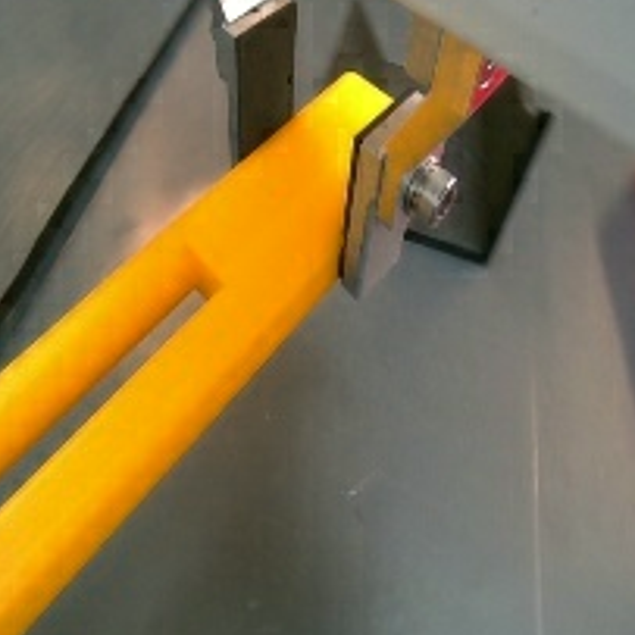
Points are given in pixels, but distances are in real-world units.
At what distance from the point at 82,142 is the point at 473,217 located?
22.3 cm

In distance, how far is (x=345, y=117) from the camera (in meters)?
0.149

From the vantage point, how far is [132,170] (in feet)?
0.914

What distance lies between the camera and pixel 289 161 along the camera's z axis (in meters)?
0.137

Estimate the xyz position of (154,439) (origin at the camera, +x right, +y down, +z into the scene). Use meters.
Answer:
(-0.035, 0.020, 0.102)

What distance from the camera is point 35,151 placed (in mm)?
242

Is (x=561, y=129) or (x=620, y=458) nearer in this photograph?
(x=620, y=458)

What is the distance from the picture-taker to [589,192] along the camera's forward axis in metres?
0.318

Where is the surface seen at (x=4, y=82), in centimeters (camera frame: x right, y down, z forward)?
(-15.9, -9.0, 23.5)

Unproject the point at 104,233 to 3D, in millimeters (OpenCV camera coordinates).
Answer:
(-114, -34, 254)

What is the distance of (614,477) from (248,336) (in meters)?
0.191

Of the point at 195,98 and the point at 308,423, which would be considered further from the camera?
the point at 195,98

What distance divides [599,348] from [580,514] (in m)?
0.074

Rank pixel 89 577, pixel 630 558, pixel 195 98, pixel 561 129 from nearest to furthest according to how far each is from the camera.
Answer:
pixel 89 577, pixel 630 558, pixel 195 98, pixel 561 129

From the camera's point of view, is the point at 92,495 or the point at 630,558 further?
the point at 630,558

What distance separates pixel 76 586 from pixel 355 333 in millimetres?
146

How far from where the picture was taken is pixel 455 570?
0.650 feet

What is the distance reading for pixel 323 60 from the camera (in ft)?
1.160

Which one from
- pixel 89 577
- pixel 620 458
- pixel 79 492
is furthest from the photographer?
pixel 620 458

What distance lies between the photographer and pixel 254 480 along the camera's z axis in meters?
0.204

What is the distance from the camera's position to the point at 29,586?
3.44 inches

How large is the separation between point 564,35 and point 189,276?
0.093m

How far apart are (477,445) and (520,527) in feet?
0.098
